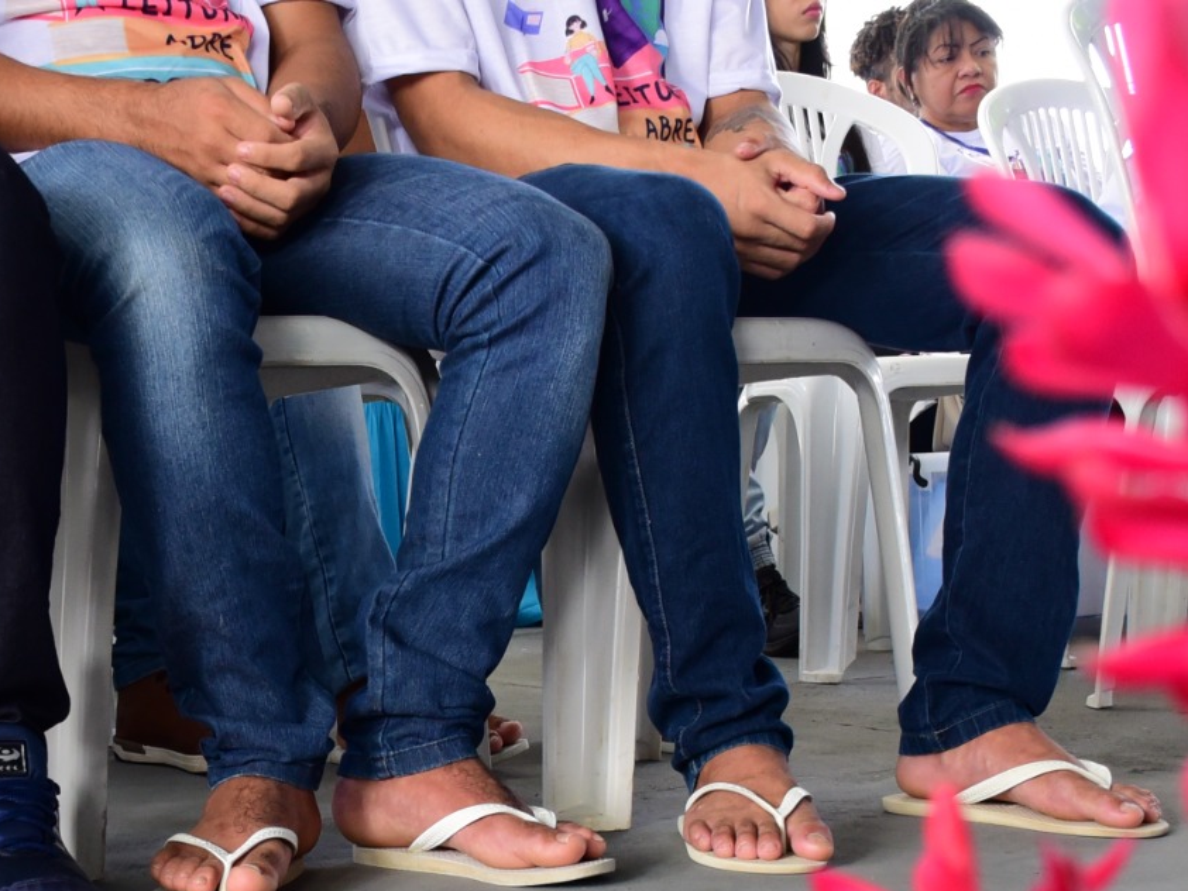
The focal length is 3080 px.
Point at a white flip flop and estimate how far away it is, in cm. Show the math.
Position in the image: (1027, 818)
Opposite edges: (881, 800), (1170, 822)
Apparent span = sqrt((1170 - 881)**2 + (822 - 800)**2) = 290 px
Actual span ~ 26.2 cm
Distance = focal length * actual span / apparent span = 3080 * 26.2 / 290 = 278.3 cm
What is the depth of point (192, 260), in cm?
255.4
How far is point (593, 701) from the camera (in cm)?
290.2
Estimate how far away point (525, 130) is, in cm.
291.5
